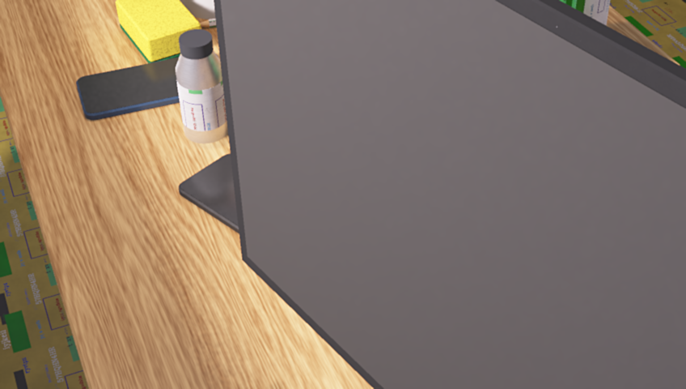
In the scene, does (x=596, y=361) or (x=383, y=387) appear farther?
(x=383, y=387)

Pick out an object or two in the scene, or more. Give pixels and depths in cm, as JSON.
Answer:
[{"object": "phone", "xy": [129, 89], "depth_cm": 106.0}]

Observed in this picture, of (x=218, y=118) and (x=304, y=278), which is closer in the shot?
(x=304, y=278)

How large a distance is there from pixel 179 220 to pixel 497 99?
526mm

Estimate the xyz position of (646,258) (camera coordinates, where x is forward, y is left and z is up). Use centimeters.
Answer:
(41.2, -11.8, -2.5)

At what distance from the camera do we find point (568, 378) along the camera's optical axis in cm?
49.0

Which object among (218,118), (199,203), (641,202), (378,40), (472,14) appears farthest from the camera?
(218,118)

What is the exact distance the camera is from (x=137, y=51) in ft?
3.698

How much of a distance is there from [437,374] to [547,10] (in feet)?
0.846

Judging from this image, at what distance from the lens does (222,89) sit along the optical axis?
38.64 inches

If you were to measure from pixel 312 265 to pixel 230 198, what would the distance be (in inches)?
11.10

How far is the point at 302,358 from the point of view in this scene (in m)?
0.805

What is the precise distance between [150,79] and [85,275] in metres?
0.270

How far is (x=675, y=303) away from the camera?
410mm

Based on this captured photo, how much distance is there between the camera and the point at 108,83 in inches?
42.10

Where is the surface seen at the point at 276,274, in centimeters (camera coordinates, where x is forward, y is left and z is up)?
(71.9, 4.5, -5.4)

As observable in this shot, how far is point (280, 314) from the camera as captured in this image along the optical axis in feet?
2.756

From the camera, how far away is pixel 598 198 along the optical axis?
42.0 cm
